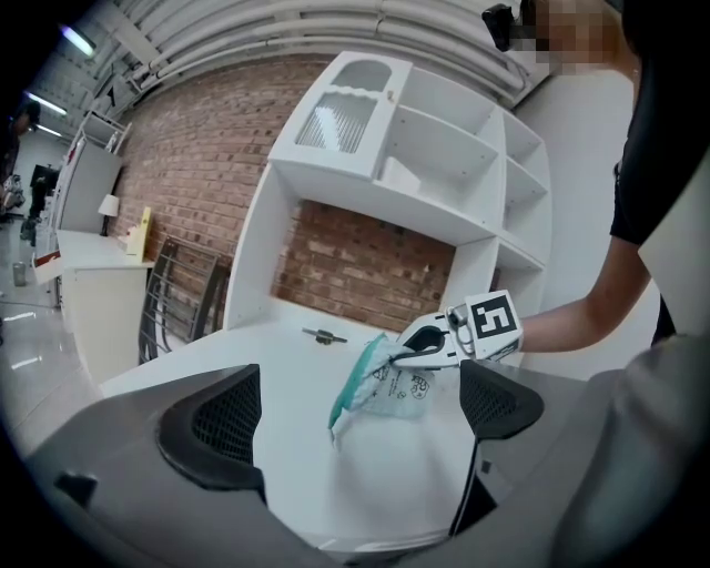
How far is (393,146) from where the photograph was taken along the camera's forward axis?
579 millimetres

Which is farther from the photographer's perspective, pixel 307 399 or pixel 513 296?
pixel 513 296

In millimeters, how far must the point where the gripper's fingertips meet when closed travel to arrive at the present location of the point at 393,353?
154

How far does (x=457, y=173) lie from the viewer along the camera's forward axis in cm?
60.2

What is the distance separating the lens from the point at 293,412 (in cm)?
24.7

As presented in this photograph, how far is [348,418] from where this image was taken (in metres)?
0.25

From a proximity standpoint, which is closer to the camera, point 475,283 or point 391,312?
point 475,283

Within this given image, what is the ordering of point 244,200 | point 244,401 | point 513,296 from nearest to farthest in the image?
1. point 244,401
2. point 513,296
3. point 244,200

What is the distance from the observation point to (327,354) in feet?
1.64

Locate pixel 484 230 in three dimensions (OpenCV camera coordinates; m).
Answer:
(0.366, -0.156, 0.418)

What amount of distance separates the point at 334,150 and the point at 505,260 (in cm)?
68.2

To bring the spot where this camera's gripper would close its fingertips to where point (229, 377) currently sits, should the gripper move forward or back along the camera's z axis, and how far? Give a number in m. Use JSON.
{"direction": "back", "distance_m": 0.041}

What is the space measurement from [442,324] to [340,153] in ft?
1.51

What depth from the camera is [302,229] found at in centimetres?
69.7

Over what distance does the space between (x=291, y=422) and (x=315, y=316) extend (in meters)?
0.43

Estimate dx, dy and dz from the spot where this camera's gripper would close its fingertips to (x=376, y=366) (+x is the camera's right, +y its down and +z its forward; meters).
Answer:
(0.017, 0.073, 0.127)

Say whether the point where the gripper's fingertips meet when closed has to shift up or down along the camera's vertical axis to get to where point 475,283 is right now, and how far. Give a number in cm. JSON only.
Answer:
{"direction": "up", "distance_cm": 5.1}

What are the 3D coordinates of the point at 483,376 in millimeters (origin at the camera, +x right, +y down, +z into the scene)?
(69, 53, 75)

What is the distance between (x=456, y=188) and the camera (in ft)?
2.09

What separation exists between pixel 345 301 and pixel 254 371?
2.077 feet

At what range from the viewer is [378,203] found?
0.51m

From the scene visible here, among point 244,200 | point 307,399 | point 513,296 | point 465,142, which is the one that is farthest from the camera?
point 244,200

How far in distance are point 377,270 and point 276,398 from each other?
23.03 inches

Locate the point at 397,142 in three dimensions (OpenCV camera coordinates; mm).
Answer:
(150, -561, 548)

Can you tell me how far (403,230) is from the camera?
0.71m

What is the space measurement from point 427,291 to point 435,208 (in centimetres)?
41.7

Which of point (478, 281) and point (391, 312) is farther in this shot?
point (391, 312)
